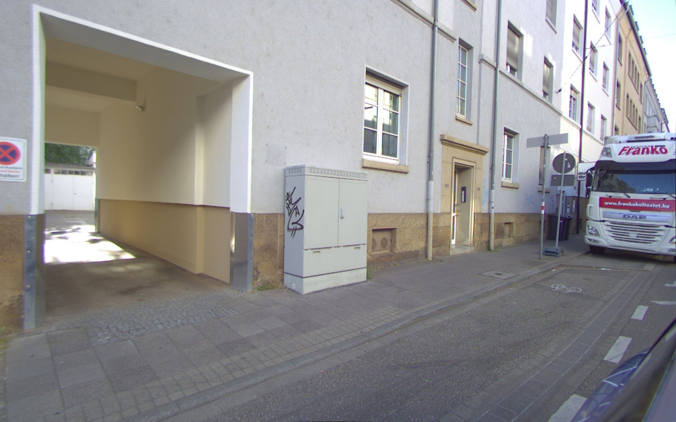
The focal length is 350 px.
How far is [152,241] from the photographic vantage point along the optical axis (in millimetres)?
8211

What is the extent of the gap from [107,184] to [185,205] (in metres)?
6.50

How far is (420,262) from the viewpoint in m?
7.79

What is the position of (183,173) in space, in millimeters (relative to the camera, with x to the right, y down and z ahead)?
(-2851, -619, 6630)

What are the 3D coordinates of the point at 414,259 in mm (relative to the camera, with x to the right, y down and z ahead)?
(1833, 1143, 7941)

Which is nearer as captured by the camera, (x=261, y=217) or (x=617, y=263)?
(x=261, y=217)

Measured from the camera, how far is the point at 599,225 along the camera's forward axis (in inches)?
420

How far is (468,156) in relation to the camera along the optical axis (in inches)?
380

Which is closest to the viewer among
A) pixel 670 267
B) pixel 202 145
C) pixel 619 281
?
pixel 202 145

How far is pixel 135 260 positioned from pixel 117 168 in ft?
15.2

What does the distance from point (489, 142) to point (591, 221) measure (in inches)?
159

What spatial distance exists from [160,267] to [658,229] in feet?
41.9

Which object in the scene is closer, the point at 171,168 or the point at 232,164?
the point at 232,164

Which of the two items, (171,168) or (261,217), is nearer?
(261,217)

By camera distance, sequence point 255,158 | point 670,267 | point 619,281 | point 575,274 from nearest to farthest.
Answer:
1. point 255,158
2. point 619,281
3. point 575,274
4. point 670,267

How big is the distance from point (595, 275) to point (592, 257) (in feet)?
10.6

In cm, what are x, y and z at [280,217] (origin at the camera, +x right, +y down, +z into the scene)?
(-82, 17, 544)

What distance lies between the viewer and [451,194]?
357 inches

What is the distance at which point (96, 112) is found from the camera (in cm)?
1239

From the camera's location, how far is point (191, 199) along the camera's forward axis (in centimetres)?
633

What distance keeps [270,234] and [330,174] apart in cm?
129

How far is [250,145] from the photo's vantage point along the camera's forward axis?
512 centimetres

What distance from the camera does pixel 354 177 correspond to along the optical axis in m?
5.77
